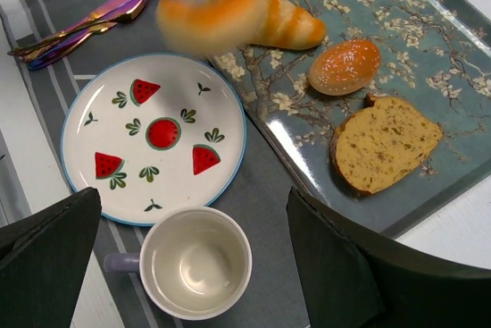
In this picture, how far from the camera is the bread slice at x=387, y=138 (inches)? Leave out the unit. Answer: 14.1
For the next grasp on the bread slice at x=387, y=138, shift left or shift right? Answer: right
